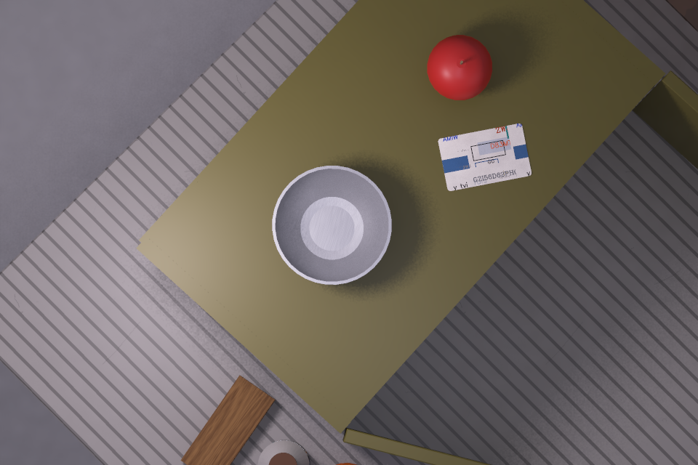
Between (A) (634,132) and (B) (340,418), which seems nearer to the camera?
(B) (340,418)

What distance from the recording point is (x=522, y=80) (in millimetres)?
2475

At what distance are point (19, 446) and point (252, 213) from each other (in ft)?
3.778

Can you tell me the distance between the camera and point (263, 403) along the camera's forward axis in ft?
8.733

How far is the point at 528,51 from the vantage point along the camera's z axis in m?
2.477

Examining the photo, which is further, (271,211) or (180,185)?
(180,185)

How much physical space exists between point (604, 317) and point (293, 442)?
37.4 cm

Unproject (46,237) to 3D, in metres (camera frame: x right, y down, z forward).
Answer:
(-0.333, 0.005, 2.707)

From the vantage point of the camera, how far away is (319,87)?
2.473m

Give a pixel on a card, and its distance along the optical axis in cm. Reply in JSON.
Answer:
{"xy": [484, 157], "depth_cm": 246.8}

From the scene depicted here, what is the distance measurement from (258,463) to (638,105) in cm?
56.5

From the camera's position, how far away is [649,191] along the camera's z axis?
271.5 cm

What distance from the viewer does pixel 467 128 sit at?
2471mm

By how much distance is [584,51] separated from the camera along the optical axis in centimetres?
247.7

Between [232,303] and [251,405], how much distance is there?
0.776 ft

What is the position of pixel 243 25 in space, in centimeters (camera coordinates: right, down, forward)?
(-15.2, -30.0, 355.0)

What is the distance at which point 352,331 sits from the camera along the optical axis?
245.5cm
